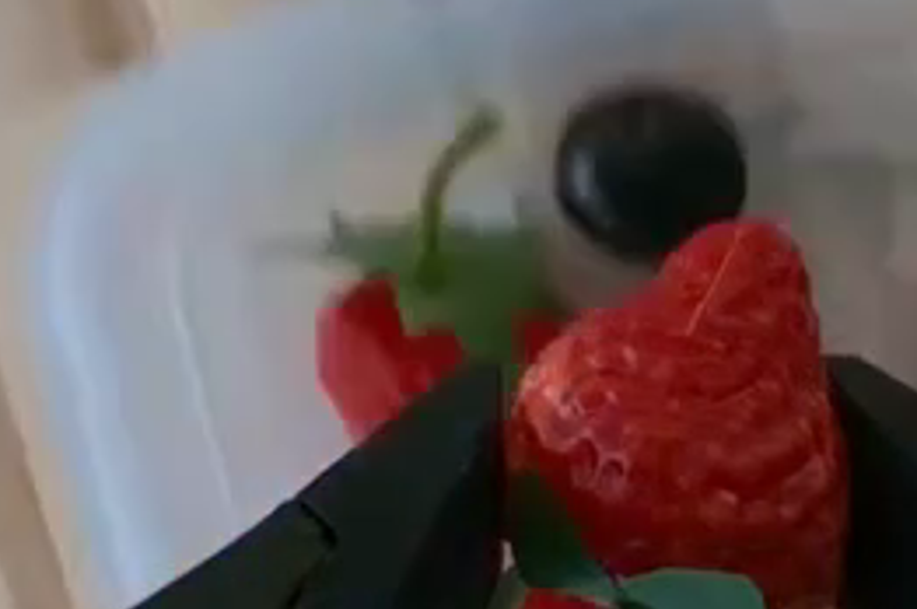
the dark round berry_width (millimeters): 27
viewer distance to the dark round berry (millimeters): 157
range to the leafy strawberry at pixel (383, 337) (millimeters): 157
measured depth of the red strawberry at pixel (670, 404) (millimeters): 90
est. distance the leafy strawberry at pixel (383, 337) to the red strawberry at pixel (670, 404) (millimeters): 76
